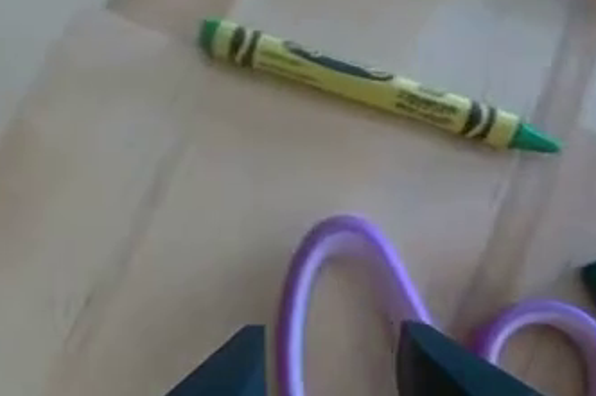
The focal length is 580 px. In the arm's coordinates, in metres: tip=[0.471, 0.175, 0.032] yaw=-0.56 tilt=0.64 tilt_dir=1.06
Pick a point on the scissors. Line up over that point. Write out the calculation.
Scissors: pixel (363, 373)
Where the gripper would land: (323, 362)
Offset right in the picture ~ 0.009 m
Offset up in the picture ~ -0.003 m
Picture right, in the arm's axes = (cos(yaw), sin(yaw)) = (cos(-0.56), sin(-0.56)) = (0.847, -0.531)
Picture up, in the arm's axes = (-sin(yaw), cos(yaw)) = (0.531, 0.847)
Move = offset right * picture right + offset up * picture up = 0.009 * (0.847, -0.531) + (-0.003) * (0.531, 0.847) = (0.006, -0.007) m
New position = tip + move = (0.471, 0.175) + (0.006, -0.007) = (0.477, 0.168) m
Distance to move = sqrt(0.006**2 + (-0.007)**2) = 0.009 m
Lined up before moving (within 0.02 m)? 0.009 < 0.02, so yes
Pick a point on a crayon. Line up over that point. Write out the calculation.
Crayon: pixel (381, 88)
Where the gripper would land: (323, 362)
Offset right in the picture ~ 0.015 m
Offset up in the picture ~ 0.065 m
Picture right, in the arm's axes = (cos(yaw), sin(yaw)) = (cos(-0.56), sin(-0.56)) = (0.847, -0.531)
Picture up, in the arm's axes = (-sin(yaw), cos(yaw)) = (0.531, 0.847)
Move = offset right * picture right + offset up * picture up = 0.015 * (0.847, -0.531) + 0.065 * (0.531, 0.847) = (0.047, 0.047) m
New position = tip + move = (0.471, 0.175) + (0.047, 0.047) = (0.518, 0.222) m
Distance to move = sqrt(0.047**2 + 0.047**2) = 0.066 m
Lined up before moving (within 0.02 m)? 0.066 >= 0.02, so no
